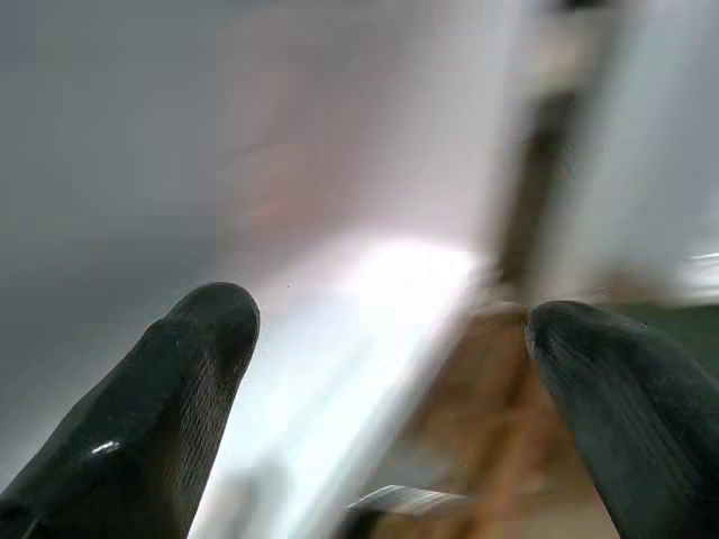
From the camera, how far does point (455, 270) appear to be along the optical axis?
13.70 inches

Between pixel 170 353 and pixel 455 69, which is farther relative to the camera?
pixel 455 69

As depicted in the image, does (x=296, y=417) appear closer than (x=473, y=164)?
Yes

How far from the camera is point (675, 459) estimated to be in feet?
0.20

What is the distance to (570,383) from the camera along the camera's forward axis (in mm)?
84

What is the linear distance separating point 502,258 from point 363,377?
0.15 m

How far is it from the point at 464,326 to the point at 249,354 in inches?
10.61

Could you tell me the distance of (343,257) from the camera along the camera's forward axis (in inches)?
14.43

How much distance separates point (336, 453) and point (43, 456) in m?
0.17

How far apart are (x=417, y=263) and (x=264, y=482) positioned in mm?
203

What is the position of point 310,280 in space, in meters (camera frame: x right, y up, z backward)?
(-0.039, -0.008, -0.343)

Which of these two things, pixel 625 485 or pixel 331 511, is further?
pixel 331 511

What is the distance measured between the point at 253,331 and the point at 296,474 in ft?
0.43

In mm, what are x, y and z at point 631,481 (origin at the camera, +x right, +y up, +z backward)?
(40, -31, -67)

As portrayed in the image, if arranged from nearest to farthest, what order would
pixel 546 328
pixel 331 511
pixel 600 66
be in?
1. pixel 546 328
2. pixel 331 511
3. pixel 600 66

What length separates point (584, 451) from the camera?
3.09 inches

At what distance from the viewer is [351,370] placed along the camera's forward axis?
10.32 inches

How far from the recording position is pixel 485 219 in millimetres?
327

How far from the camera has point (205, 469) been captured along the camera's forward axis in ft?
0.25

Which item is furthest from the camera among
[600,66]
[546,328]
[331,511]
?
[600,66]

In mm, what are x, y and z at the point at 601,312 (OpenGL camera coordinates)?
(45, -8, -87)

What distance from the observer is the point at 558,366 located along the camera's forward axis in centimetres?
8.8

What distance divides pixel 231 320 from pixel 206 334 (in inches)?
0.41
